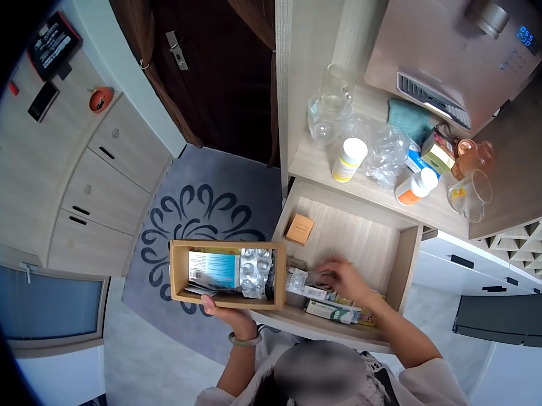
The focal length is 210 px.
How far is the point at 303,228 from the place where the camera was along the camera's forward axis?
19.01 inches

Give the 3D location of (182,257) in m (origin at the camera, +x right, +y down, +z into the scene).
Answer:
(-0.175, 0.103, 0.372)

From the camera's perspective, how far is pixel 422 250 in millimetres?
475

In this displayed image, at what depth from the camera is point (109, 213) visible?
115.9 centimetres

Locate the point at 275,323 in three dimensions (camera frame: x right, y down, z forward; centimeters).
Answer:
(0.3, 23.5, 35.9)

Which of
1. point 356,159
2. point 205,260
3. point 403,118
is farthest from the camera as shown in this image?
point 403,118

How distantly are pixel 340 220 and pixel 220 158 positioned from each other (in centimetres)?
125.9

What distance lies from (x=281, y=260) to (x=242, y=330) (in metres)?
0.157

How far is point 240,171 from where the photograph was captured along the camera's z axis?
1.524 m

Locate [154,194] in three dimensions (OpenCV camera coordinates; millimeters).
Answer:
(-1005, -80, 1588)

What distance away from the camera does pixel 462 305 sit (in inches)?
40.07

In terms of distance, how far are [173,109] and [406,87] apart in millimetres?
1405

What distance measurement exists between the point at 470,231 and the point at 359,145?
1.332 feet

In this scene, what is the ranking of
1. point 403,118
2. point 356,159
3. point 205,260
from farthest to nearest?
point 403,118
point 205,260
point 356,159

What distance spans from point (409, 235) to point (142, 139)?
1600 millimetres

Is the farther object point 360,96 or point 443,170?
point 360,96

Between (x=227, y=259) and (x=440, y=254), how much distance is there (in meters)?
0.582

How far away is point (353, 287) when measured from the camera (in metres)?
0.379

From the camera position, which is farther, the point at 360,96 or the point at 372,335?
the point at 360,96

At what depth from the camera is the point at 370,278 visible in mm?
484

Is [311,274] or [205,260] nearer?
[205,260]

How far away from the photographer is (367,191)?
0.417m

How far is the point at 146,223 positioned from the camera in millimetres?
1511
